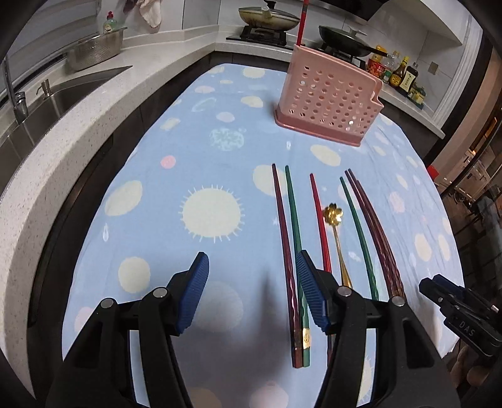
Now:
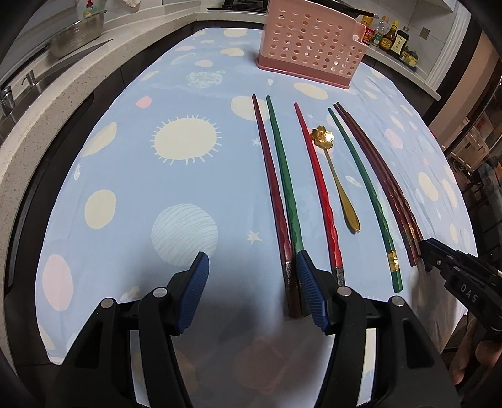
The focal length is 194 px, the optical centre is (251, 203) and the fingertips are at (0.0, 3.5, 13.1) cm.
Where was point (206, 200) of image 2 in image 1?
[233, 279]
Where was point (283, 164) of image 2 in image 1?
[297, 244]
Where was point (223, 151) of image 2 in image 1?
[246, 231]
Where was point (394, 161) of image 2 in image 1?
[394, 228]
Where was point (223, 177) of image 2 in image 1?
[247, 258]
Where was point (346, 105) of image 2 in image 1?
[357, 171]
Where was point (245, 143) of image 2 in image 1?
[266, 223]
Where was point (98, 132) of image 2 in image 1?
[121, 188]
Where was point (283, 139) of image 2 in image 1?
[298, 215]
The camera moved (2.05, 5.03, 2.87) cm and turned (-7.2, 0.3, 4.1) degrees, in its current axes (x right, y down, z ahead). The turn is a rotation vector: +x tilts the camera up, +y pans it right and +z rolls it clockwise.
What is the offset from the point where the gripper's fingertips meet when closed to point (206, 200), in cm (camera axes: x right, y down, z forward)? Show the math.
Match in image 1: (233, 279)
Lens distortion: too large to triangulate
Estimated depth ≈ 14.2 cm
Right of the camera = (x - centre x) · depth / focal length = (206 - 251) · 14.2 / 194 = -3.3 cm
Down from the camera = (y - centre y) · depth / focal length = (200 - 203) · 14.2 / 194 = -0.2 cm
From the fingertips = (right, down, depth) - fingertips = (-3.3, -0.2, 14.2) - (0.0, 3.5, 13.1) = (-3.3, -3.7, 1.1) cm
Is that point where the fingertips would close? no
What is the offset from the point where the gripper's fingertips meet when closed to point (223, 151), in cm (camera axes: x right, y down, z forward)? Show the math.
Match in image 1: (246, 231)
Lens distortion: small
Without the rotation = (246, 231) rotated by (7.2, -0.3, -4.1) degrees = (246, 207)
Parallax in y = 207 - 151 = 56 px
Pixels from centre = 207 - 203 = 4 px
Depth = (focal length · move down - pixels from centre · move ahead) / parallax = (194 · 5.03 - 4 · 2.87) / 56 = (975.82 - 11.48) / 56 = 964.34 / 56 = 17.2 cm
Right of the camera ≈ -2.6 cm
Down from the camera ≈ -4.8 cm
From the fingertips = (right, down, depth) - fingertips = (-2.6, -4.8, 17.2) - (0.0, 3.5, 13.1) = (-2.6, -8.3, 4.1) cm
Is that point where the fingertips would close? no
